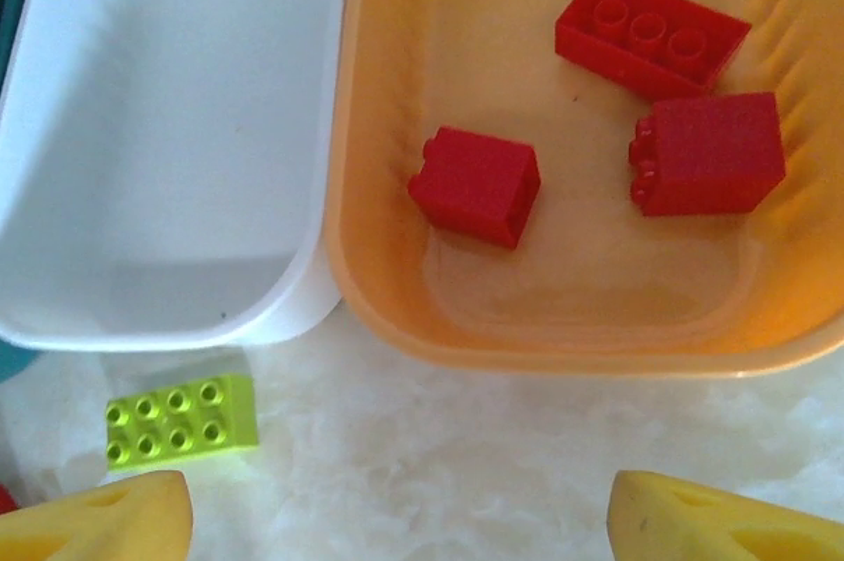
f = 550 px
For the fingertips to be even with the orange container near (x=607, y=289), the arm must advance 5 inches.
The approach depth from the fingertips to the white tray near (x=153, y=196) is about 8 inches.
The gap from the gripper tips to the lime green lego is around 6 inches.
The side of the gripper that the orange container is on is the right.
